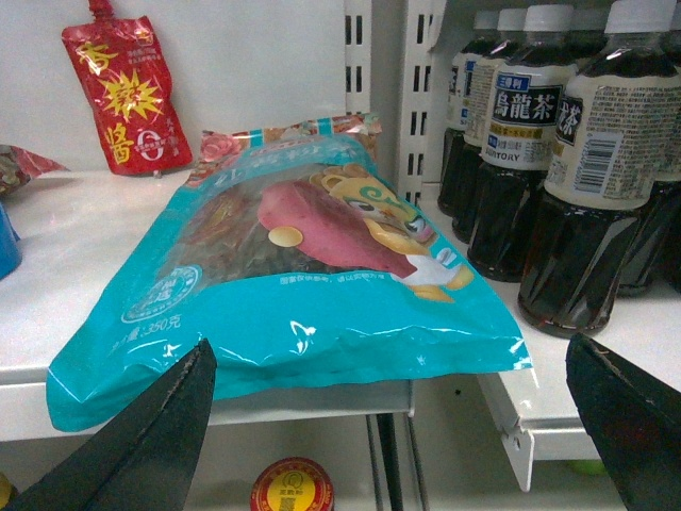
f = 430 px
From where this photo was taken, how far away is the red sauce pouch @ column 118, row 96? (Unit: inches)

17.7 inches.

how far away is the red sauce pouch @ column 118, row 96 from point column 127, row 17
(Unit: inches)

3.0 inches.

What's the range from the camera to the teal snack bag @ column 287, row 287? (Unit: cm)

20.7 centimeters.

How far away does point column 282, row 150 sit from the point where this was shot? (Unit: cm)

39.2 centimeters.

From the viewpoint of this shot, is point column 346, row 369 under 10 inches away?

Yes.

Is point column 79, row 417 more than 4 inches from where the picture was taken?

Yes.

